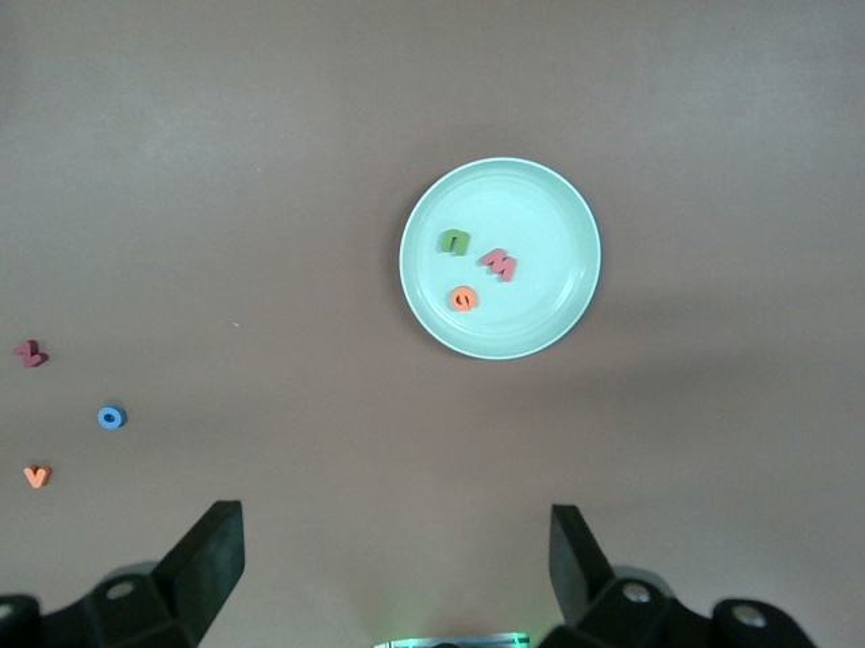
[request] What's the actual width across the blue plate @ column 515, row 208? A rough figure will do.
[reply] 20 cm
